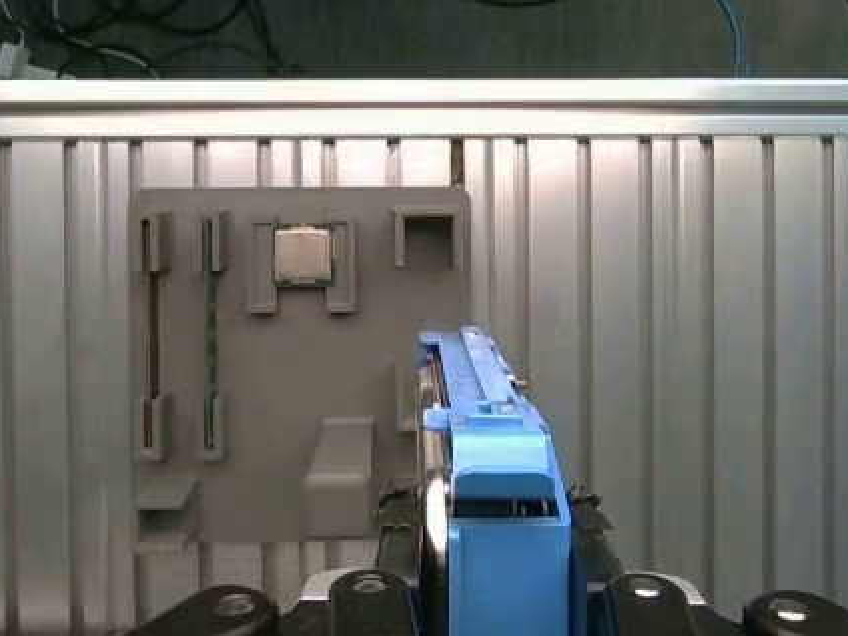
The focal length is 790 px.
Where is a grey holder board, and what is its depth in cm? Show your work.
Position in the image: (260, 357)
Endpoints: (300, 191), (303, 540)
Apparent span = √((303 − 300)² + (540 − 191)²) = 349 px
Actual span ≈ 21.4 cm
Depth = focal length × actual span ÷ apparent span = 790 × 21.4 ÷ 349 = 48.4 cm
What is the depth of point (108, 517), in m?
0.484
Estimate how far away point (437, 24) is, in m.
1.326
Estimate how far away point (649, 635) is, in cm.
9.7
